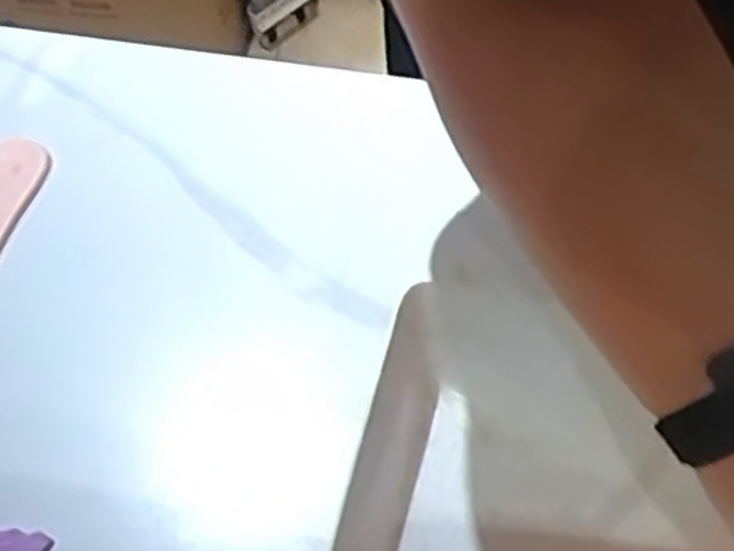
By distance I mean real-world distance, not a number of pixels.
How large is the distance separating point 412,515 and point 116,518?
0.486 feet

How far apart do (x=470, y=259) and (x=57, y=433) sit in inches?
8.57

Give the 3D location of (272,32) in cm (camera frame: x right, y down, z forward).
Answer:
(-16.5, -42.4, 155.9)

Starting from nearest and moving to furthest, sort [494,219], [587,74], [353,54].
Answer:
[587,74]
[494,219]
[353,54]

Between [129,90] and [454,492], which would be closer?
[454,492]

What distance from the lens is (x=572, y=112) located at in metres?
0.279

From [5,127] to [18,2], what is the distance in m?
1.045

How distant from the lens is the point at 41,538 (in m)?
0.382

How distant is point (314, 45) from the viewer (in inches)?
63.95

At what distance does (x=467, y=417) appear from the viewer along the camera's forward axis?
481 mm

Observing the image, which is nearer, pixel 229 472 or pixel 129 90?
pixel 229 472

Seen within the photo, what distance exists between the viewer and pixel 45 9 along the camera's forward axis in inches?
55.53

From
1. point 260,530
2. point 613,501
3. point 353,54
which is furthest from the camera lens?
point 353,54

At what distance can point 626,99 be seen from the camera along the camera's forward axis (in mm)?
284

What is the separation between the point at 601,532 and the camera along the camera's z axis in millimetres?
480

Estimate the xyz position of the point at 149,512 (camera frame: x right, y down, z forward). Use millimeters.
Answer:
(-97, 106, 391)

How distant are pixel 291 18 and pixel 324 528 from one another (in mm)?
1330

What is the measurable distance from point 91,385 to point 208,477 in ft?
0.273

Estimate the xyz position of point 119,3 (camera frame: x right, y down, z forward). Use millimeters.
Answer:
(-388, -425, 1402)

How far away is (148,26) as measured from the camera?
141.5 centimetres

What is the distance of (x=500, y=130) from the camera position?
0.289 m

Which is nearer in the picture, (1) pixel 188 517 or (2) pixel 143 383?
(1) pixel 188 517

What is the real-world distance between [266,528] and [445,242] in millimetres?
164
